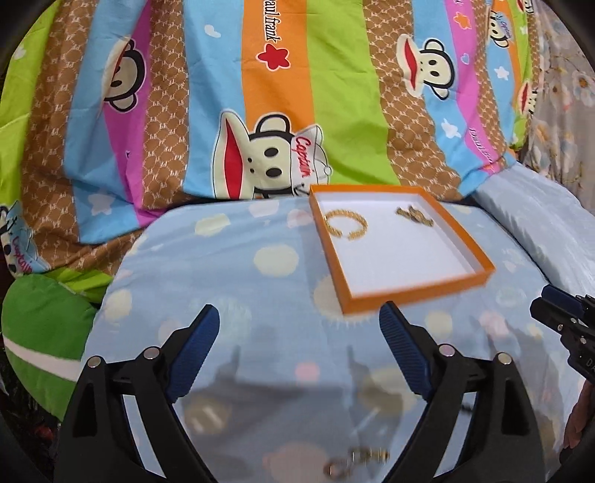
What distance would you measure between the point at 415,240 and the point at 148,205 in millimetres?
474

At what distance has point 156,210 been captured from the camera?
0.398 m

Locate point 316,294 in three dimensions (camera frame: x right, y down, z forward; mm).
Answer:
(19, 52, 220)

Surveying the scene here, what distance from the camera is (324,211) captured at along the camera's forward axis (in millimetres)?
328

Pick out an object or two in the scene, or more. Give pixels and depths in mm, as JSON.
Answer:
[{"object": "blue bedsheet", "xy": [231, 260], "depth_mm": 250}]

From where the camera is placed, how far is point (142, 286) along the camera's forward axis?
0.216m

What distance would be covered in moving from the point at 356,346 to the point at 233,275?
0.143 m

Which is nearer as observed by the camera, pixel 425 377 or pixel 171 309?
pixel 425 377

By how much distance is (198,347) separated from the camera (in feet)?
0.282

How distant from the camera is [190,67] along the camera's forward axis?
1.001 feet

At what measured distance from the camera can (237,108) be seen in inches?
13.02

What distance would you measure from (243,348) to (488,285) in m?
0.302

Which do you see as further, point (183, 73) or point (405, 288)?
point (183, 73)

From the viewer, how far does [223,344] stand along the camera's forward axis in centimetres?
17.6

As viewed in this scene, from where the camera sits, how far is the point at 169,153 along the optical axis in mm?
369

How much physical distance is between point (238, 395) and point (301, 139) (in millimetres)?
396

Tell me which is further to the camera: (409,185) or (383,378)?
(409,185)

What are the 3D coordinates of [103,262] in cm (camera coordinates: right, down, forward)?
(-39.4, 4.4, 33.9)
